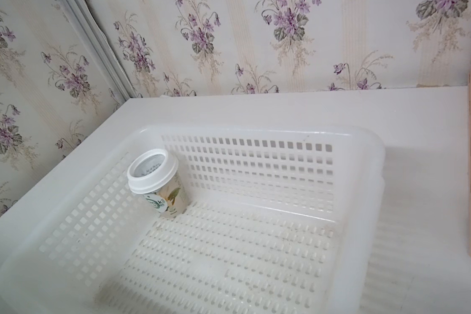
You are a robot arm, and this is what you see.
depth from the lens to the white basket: 0.33 metres
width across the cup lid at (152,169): 0.07 metres
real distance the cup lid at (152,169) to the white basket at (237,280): 0.18 metres
